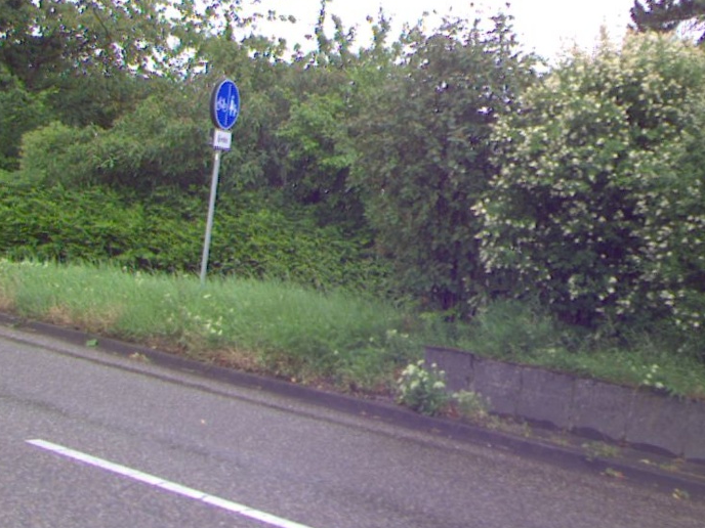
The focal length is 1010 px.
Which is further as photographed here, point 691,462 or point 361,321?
point 361,321

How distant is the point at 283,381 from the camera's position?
32.3 feet

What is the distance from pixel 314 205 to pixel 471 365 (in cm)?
984

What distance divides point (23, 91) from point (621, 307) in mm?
16885

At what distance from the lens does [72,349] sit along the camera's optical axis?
10806 millimetres

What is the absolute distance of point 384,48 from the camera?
21180mm

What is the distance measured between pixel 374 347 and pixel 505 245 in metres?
1.61

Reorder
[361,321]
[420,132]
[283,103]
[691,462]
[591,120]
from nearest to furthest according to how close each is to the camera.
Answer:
[691,462]
[591,120]
[420,132]
[361,321]
[283,103]

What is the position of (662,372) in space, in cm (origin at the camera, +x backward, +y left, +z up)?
(-814, -254, -86)

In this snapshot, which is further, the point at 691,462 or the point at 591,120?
the point at 591,120

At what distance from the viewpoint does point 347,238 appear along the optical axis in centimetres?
1805

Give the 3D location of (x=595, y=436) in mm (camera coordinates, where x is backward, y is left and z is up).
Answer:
(-8495, -2072, -1410)

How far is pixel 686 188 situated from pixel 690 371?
4.93 feet

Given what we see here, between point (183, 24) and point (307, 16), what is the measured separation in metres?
3.62

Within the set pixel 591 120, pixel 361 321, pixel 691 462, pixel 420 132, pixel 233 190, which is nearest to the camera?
pixel 691 462

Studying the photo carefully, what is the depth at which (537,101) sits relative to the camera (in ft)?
31.7

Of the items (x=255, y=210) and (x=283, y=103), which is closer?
(x=255, y=210)

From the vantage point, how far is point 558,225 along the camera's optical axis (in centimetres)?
967

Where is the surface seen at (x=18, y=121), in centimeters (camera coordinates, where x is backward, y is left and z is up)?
(-2090, 671, 279)

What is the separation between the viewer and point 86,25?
853 inches

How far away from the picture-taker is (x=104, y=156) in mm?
18233

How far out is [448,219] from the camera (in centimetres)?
1049

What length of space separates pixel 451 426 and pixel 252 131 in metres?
11.2
